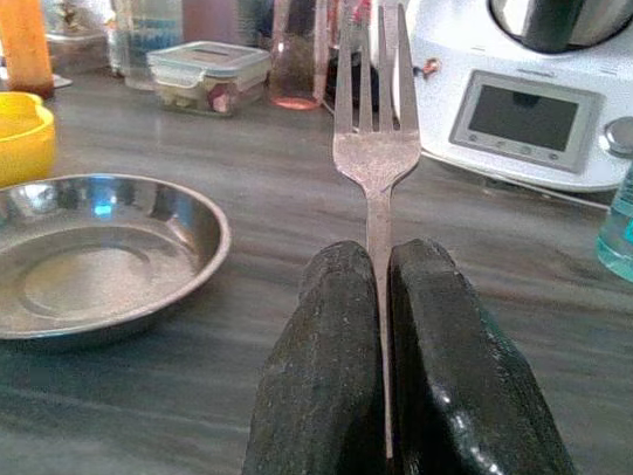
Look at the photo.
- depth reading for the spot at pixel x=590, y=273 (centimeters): 33.8
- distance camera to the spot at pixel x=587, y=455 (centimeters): 20.4
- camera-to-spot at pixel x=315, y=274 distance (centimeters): 8.2
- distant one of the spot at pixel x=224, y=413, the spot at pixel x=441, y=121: spot at pixel x=441, y=121
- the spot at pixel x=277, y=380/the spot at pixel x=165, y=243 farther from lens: spot at pixel x=165, y=243
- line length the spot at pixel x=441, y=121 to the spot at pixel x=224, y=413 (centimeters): 36.7
